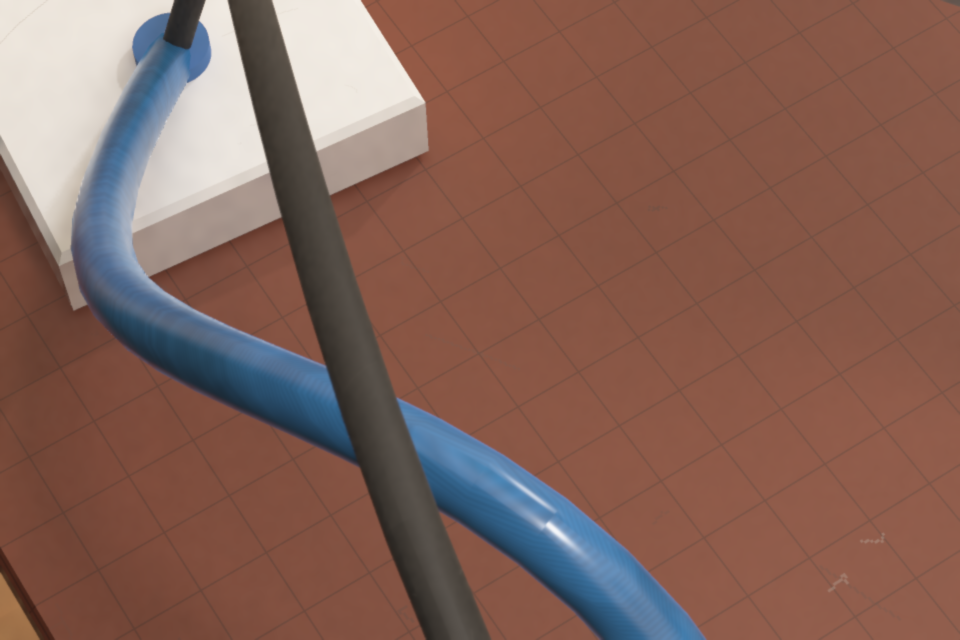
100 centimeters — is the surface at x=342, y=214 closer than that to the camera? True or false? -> True
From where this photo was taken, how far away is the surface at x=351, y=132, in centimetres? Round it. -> 60
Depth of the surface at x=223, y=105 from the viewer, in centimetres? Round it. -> 61
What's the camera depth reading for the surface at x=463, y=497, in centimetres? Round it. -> 38
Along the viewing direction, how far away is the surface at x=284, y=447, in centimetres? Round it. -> 59
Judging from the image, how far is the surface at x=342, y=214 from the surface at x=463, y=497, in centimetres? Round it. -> 25
